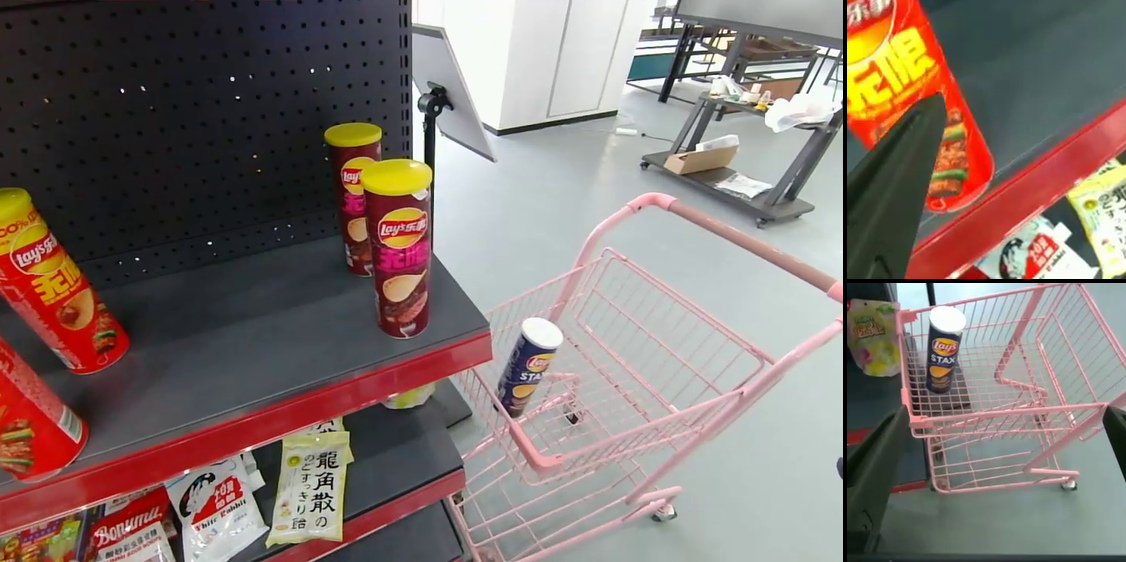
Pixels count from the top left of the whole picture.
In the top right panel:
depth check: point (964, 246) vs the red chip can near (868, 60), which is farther Point (964, 246).
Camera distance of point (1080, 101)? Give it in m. 0.320 meters.
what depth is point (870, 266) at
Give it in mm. 85 millimeters.
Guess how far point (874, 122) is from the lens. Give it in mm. 233 millimeters.
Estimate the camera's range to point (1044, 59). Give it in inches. 14.8 inches.
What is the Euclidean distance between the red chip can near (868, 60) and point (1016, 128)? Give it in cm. 14.8 centimeters.
